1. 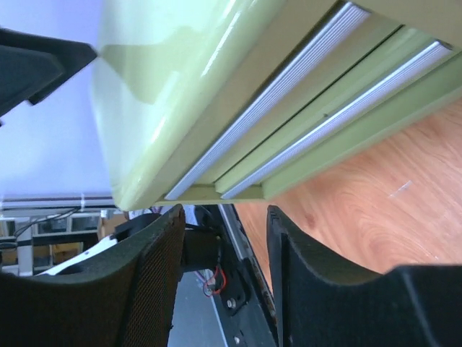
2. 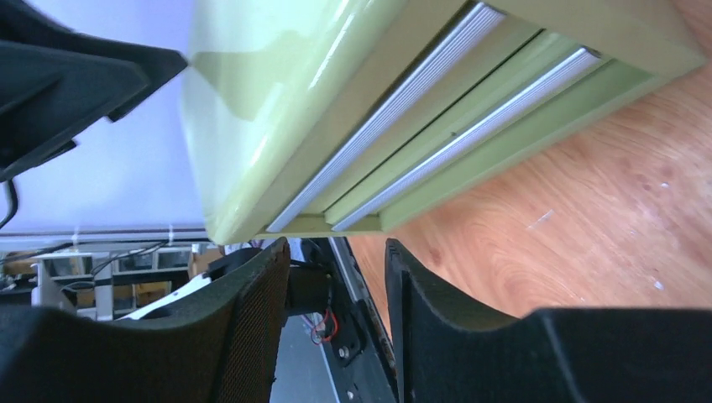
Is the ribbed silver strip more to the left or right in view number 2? right
